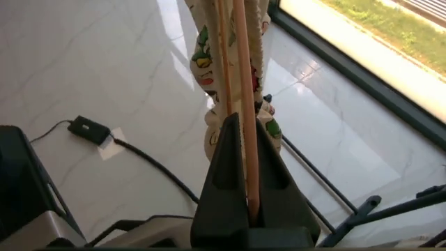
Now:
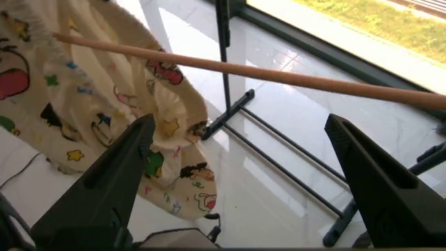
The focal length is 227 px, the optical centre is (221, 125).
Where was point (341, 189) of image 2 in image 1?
[338, 206]
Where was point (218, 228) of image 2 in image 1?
hidden
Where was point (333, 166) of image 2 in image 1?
[335, 183]
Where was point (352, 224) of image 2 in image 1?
[343, 241]
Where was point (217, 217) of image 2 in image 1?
hidden
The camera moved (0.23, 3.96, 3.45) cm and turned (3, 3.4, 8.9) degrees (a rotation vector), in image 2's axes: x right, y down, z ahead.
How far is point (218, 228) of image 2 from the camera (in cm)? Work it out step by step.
Same point in image 1: hidden, so can't triangulate
Estimated depth ≈ 67.3 cm
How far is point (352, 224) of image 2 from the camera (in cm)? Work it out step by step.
Same point in image 1: (343, 241)
Lens distortion: small
Without the rotation = (343, 241) rotated by (-3, -3.4, -8.9) degrees = (346, 233)
Shift in y = 233 - 224 = 9 px, too small to triangulate
Estimated depth ≈ 63.0 cm
